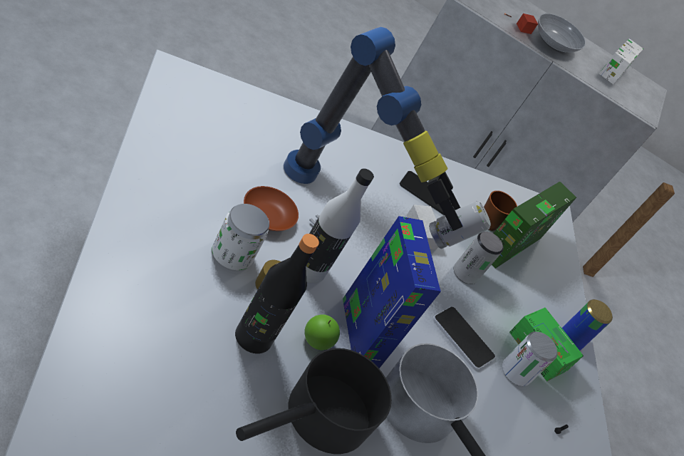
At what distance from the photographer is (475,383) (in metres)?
1.722

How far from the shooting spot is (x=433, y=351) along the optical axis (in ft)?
5.769

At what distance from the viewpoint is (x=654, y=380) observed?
3421 millimetres

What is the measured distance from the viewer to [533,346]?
183.3cm

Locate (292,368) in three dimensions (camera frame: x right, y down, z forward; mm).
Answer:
(-95, 269, 1690)

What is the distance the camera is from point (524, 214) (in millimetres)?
2024

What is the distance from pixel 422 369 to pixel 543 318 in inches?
13.52

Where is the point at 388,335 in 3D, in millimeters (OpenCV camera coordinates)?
(89, 204, 1673)

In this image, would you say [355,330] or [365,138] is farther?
[365,138]

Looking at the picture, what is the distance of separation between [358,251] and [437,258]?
20.8cm

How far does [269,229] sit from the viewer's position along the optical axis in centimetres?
186.7

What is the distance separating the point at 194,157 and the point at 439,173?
55.2 cm

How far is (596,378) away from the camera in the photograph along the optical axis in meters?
2.010

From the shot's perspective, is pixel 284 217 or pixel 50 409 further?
pixel 284 217

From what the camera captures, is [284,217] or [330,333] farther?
[284,217]

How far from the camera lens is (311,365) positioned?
1.621 metres

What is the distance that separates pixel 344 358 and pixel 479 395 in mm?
344

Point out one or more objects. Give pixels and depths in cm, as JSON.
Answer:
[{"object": "box", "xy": [556, 335], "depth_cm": 195.1}, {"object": "bottle", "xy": [336, 226], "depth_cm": 172.6}]
